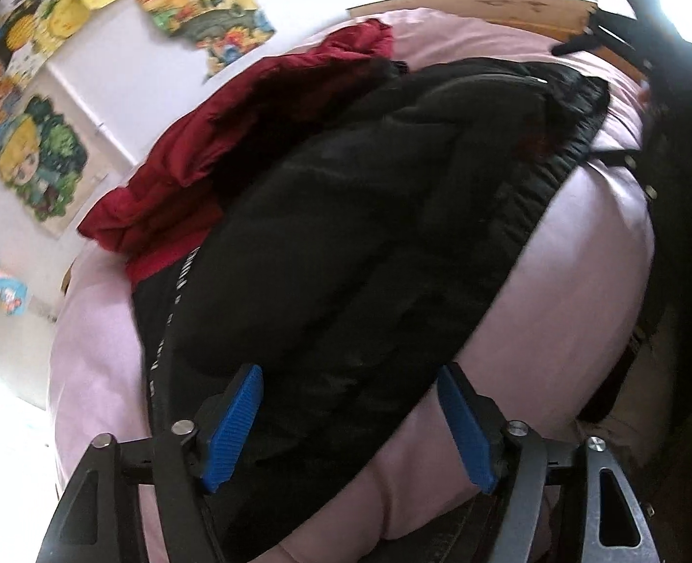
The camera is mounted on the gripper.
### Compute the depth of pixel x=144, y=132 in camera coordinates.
about 21.6 in

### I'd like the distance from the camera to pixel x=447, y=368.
about 4.0 in

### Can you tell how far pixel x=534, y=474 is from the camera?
about 2.0 in

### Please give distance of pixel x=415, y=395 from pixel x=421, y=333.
about 0.9 in

